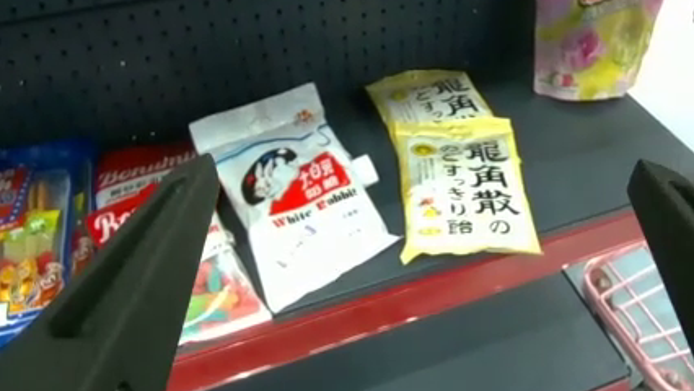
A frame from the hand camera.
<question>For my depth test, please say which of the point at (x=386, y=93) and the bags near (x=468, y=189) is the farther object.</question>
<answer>the point at (x=386, y=93)</answer>
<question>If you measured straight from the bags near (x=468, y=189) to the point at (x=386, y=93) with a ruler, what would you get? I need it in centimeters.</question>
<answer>18.9 centimeters</answer>
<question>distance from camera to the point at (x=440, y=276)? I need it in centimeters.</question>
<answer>49.9 centimeters</answer>
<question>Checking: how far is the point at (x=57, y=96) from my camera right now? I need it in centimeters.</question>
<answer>58.3 centimeters</answer>
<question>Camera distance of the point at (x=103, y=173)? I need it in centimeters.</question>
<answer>60.0 centimeters</answer>
